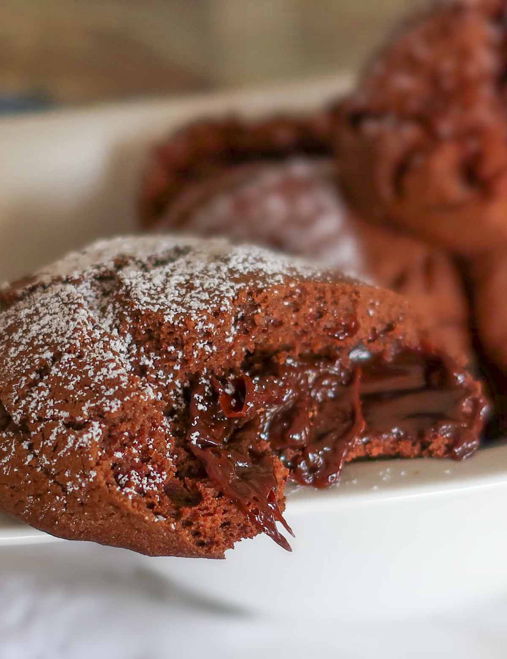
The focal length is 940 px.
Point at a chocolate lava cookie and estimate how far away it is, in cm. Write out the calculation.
Location: (298, 214)
Edge pixels: (163, 143), (467, 304)
Apparent span = √((467 − 163)² + (304 − 143)²) = 344 px
True span ≈ 6.3 cm
Distance = focal length × true span / apparent span = 940 × 6.3 / 344 = 17.2 cm
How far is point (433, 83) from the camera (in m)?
0.164
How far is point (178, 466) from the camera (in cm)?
12.0
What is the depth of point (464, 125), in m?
0.159
